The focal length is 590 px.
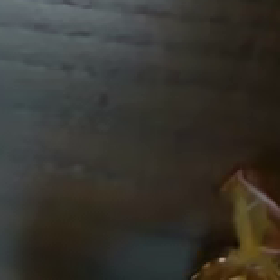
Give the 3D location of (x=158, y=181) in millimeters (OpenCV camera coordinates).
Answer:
(3, 7, 103)

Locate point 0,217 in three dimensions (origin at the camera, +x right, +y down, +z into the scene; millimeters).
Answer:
(-24, 14, 111)

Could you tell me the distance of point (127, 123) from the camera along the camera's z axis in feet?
0.330

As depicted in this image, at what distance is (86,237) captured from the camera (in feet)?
0.356

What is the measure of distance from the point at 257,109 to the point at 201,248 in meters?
0.027

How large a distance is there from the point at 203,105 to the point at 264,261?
0.090 feet

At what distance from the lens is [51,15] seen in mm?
97

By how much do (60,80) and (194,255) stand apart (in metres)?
0.038

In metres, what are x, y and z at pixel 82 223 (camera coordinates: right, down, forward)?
(-0.010, 0.015, 0.108)

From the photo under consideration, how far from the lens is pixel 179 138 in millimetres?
100

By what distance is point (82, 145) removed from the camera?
0.103 meters

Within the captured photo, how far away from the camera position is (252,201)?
0.305 ft

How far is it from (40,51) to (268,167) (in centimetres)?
4.1

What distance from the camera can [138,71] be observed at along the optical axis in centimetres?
9.8

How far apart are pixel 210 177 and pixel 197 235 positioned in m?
0.011

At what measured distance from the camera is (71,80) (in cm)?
10.0

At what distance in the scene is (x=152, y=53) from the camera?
9.6cm
